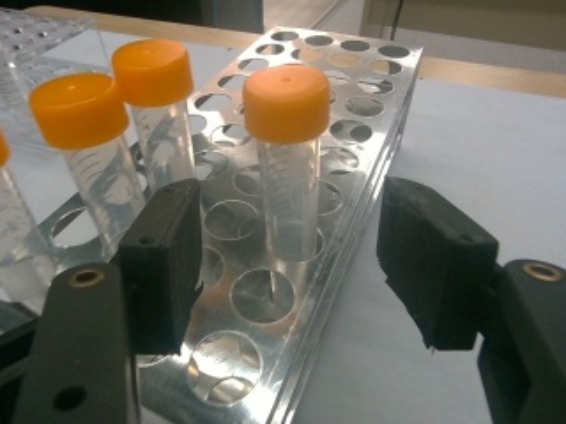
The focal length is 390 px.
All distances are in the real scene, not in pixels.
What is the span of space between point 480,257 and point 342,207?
0.216 feet

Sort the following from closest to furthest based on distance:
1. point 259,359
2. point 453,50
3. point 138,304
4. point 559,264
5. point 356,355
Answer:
point 138,304, point 259,359, point 356,355, point 559,264, point 453,50

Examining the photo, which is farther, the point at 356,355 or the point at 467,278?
the point at 356,355

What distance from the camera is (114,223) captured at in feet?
0.361

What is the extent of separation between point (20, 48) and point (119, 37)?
0.212m

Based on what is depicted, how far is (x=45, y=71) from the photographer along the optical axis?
26.6 centimetres

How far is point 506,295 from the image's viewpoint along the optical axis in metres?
0.071

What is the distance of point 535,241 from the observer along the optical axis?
0.752 feet

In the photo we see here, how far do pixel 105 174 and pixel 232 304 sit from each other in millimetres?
50

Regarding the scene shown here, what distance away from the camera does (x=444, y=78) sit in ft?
1.344

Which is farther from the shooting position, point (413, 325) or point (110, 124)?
point (413, 325)

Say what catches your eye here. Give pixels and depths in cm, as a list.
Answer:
- metal rack [347, 106]: 18.7 cm

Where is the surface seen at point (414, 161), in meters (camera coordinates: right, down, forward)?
(0.094, -0.036, 0.280)

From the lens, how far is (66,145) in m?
0.088

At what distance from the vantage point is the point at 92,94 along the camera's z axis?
87 millimetres

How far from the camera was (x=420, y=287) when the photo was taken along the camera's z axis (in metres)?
0.088

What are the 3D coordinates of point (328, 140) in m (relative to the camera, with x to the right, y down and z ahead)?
(0.019, -0.031, 0.166)
